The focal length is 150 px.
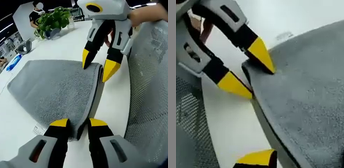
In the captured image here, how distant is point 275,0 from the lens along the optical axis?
37.2 centimetres

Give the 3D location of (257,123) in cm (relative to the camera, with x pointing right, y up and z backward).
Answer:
(-0.4, -4.3, -16.6)

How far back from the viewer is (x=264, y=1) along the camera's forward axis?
0.385 meters

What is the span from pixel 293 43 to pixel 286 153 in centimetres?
14.3

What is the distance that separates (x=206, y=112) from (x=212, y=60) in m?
0.075

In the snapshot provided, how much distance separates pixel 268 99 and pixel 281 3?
287mm

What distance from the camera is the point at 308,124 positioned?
13.2 cm

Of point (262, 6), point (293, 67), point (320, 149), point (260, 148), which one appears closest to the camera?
point (320, 149)

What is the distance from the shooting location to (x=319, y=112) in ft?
0.443

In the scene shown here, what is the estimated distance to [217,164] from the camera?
5.97 inches

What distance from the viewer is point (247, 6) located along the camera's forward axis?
0.395 m

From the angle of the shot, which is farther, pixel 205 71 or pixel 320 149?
pixel 205 71

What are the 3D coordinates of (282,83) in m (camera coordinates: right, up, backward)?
(0.025, 0.001, -0.173)

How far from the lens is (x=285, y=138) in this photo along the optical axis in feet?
0.429

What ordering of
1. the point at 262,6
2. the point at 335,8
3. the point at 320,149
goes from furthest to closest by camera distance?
the point at 262,6 → the point at 335,8 → the point at 320,149

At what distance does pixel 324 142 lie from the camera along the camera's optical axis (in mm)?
115

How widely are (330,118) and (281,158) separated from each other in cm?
6.1

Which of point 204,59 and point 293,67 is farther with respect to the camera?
point 293,67

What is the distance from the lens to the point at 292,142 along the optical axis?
12.6 centimetres

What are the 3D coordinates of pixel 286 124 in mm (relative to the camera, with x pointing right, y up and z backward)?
(24, -38, -141)

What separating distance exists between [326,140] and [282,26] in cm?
22.1

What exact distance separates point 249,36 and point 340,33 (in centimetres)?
13.2

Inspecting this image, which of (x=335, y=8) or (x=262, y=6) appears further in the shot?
(x=262, y=6)
